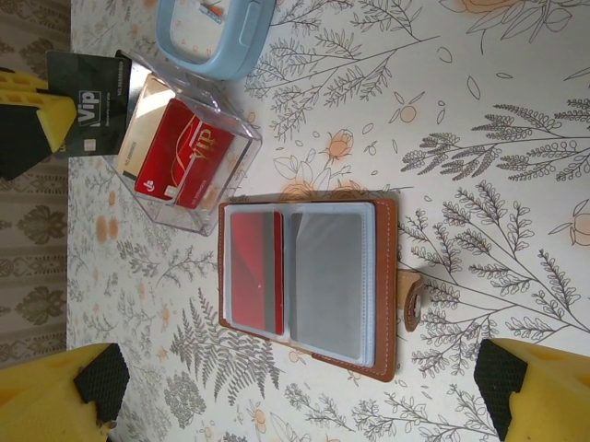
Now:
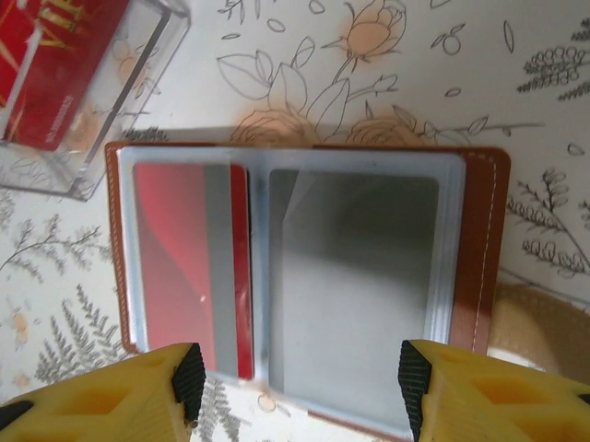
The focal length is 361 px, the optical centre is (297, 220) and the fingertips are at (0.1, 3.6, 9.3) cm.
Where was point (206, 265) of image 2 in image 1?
[262, 267]
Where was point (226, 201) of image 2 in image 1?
[272, 231]
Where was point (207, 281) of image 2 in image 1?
[262, 276]
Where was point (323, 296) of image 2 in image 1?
[314, 281]
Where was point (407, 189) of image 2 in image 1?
[349, 220]
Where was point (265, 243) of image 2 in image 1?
[290, 253]
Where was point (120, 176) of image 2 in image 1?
[224, 221]
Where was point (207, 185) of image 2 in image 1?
[264, 223]
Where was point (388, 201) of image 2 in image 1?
[341, 227]
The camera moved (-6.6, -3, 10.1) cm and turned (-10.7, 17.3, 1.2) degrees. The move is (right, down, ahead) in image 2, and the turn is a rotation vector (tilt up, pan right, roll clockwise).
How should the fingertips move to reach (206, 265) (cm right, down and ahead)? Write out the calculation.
Match in image 1: (262, 267)
Lens distortion: small
Without the rotation = (262, 267) rotated by (10.7, -17.3, -1.2) degrees = (146, 202)
Disparity in y = 202 - 265 = -63 px
Pixels from centre = 202 - 220 = -18 px
Depth = (focal length × move down - pixels from centre × move ahead) / disparity = (361 × (-3) - (-18) × 10.1) / (-63) = (-1083 - (-181.8)) / (-63) = -901.2 / (-63) = 14.3 cm
Right of the camera = (x - centre x) × depth / focal length = (206 - 297) × 14.3 / 361 = -3.6 cm
Down from the camera = (y - centre y) × depth / focal length = (265 - 220) × 14.3 / 361 = 1.8 cm
From the fingertips = (right, down, depth) - fingertips = (-3.6, 1.8, 14.3) - (0.1, 3.6, 9.3) = (-3.7, -1.8, 5.0) cm
Between the fingers? no
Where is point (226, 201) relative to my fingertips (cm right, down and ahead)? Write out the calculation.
Match in image 1: (272, 231)
Lens distortion: small
Without the rotation = (272, 231) rotated by (10.7, -17.3, -1.2) degrees = (155, 163)
Disparity in x = 155 - 226 = -71 px
Pixels from centre = 155 - 297 = -142 px
Depth = (focal length × move right - pixels from centre × move ahead) / disparity = (361 × (-6.6) - (-142) × 10.1) / (-71) = (-2382.6 - (-1434.2)) / (-71) = -948.4 / (-71) = 13.4 cm
Right of the camera = (x - centre x) × depth / focal length = (226 - 297) × 13.4 / 361 = -2.6 cm
Down from the camera = (y - centre y) × depth / focal length = (201 - 220) × 13.4 / 361 = -0.7 cm
From the fingertips = (right, down, depth) - fingertips = (-2.6, -0.7, 13.4) - (0.1, 3.6, 9.3) = (-2.7, -4.3, 4.1) cm
Between the fingers? no
